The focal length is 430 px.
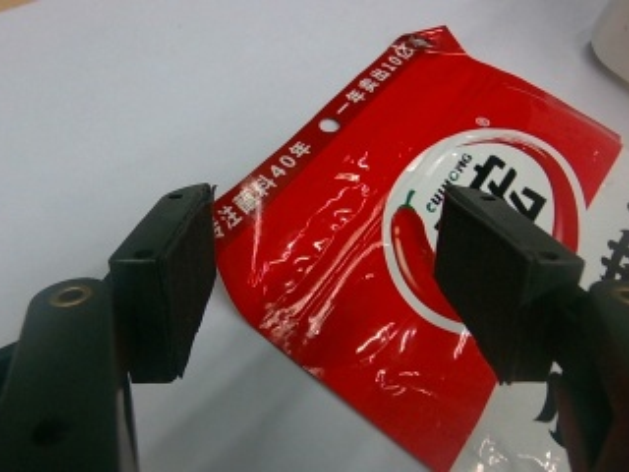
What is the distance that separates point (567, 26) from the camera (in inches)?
8.69

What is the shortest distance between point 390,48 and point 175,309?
0.526ft

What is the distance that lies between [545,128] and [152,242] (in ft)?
0.52

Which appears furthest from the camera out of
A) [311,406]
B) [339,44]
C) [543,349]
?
[339,44]

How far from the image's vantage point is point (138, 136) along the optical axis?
150 millimetres

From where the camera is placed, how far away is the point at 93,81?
0.16m

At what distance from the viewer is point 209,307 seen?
0.413ft

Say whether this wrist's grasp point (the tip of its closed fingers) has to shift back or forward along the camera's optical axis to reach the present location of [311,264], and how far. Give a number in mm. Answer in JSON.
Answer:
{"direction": "forward", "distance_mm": 27}

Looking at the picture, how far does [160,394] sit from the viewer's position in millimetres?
113

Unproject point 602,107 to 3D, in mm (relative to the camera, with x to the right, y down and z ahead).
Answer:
(129, -58, 194)

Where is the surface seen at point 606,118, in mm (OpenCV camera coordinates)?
(128, -52, 191)

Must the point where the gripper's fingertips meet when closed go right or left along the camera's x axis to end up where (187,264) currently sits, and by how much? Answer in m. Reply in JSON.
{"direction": "left", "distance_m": 0.027}

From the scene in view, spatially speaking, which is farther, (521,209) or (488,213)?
(521,209)

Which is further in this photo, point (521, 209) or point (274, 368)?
point (521, 209)

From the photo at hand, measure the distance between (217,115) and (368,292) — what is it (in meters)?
0.09

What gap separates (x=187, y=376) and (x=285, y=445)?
3.2 centimetres

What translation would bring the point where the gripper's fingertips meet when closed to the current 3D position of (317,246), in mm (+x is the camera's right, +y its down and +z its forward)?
(0, 8, 30)

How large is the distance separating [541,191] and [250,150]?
10.6cm

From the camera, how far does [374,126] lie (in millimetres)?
165

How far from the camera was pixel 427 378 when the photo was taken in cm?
12.3

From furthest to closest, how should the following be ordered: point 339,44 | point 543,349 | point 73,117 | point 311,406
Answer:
point 339,44
point 73,117
point 311,406
point 543,349

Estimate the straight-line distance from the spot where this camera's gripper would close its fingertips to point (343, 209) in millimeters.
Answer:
38

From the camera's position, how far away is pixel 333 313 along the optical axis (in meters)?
0.13

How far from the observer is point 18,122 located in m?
0.15

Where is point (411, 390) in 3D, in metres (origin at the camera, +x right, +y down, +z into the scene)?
(0.027, 0.044, 0.121)
